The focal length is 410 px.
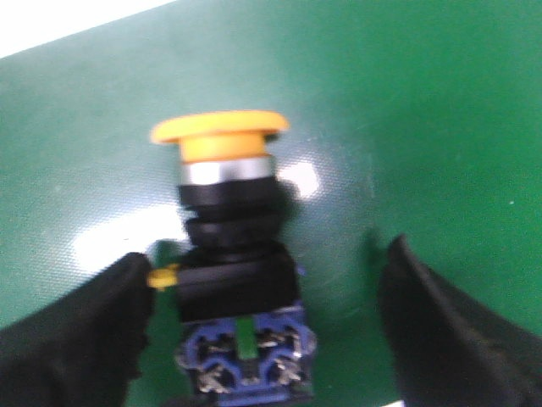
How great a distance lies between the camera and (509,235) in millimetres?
147

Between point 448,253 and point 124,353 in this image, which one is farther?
point 448,253

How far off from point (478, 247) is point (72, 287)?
13.9 centimetres

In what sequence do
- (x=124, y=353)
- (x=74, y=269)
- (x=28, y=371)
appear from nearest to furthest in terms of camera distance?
1. (x=28, y=371)
2. (x=124, y=353)
3. (x=74, y=269)

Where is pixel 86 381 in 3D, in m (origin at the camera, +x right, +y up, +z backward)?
(-0.035, -0.038, -0.080)

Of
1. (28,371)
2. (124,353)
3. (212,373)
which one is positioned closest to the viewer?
(28,371)

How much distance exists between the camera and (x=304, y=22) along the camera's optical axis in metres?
0.143

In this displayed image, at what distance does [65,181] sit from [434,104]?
0.128 m

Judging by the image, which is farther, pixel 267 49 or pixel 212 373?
pixel 267 49

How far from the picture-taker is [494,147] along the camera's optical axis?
5.79 inches

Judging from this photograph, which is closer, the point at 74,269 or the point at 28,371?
the point at 28,371

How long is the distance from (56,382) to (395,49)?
135 millimetres

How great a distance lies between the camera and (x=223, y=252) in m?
0.116

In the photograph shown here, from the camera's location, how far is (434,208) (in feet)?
0.477

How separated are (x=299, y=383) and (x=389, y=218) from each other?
0.201 feet

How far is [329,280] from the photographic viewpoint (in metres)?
0.143

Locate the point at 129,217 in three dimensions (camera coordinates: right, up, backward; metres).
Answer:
(-0.048, -0.011, -0.139)

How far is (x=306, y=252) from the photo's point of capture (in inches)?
5.61

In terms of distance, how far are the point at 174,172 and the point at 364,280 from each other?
0.075 meters

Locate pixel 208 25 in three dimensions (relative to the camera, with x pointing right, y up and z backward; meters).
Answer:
(-0.021, 0.054, -0.142)

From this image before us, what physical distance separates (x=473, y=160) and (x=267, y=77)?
0.078 meters

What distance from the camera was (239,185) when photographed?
115 millimetres

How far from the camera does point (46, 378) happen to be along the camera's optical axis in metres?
0.068
